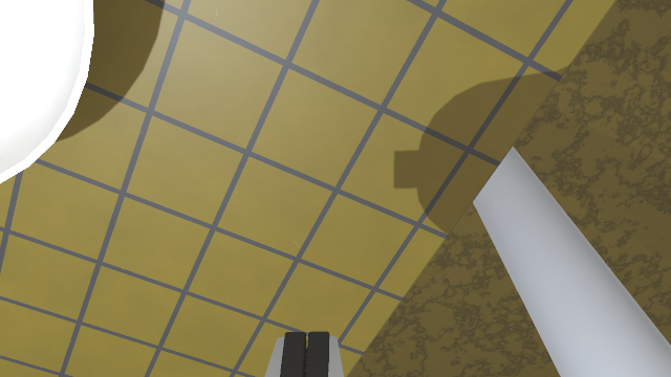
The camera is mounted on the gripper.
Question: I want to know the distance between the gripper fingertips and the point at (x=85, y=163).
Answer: Around 17.2 cm, I'd say.

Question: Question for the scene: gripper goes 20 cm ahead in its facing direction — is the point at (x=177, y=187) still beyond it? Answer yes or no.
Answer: no

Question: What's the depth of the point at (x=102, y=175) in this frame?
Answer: I'd estimate 26.2 cm.

